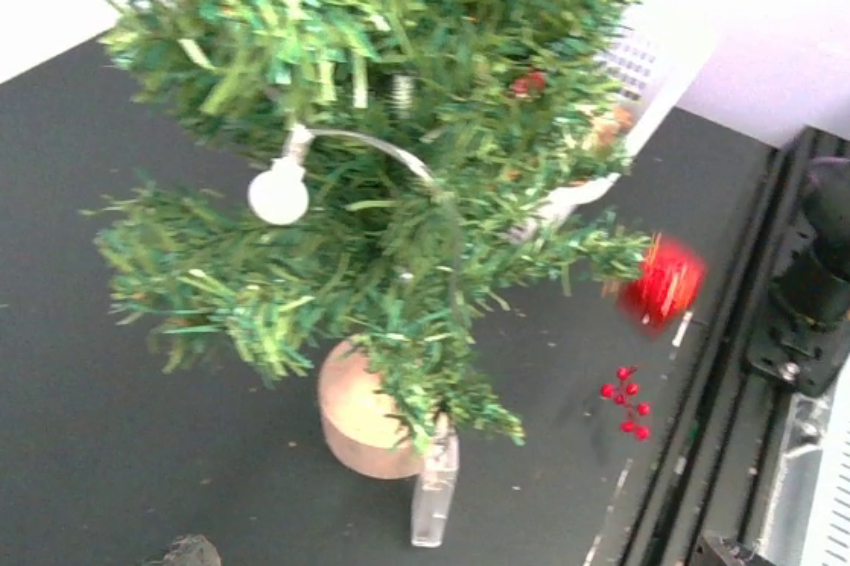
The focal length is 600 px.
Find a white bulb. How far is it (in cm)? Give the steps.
Pixel: (277, 192)
Edges: (278, 160), (278, 224)
Span in pixels = 224 − 160 = 64 px
Real span ≈ 1.8 cm
Distance = focal length × real span ÷ span in pixels = 600 × 1.8 ÷ 64 = 16.9 cm
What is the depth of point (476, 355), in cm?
47.6
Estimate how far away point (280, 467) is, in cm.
40.6
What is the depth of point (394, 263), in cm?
20.5
